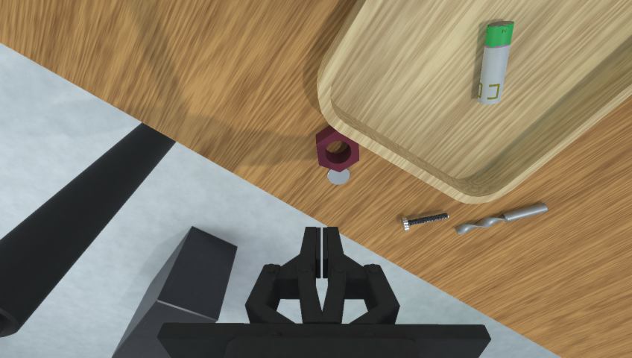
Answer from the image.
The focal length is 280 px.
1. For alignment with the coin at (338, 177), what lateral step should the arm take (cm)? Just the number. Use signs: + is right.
1.6
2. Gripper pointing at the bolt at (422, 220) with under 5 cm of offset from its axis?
no
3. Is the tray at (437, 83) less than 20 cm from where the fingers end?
yes
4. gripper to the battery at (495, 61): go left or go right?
right
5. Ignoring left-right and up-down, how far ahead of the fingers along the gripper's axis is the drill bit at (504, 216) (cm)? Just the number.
9.7
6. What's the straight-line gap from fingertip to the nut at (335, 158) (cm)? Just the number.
8.8
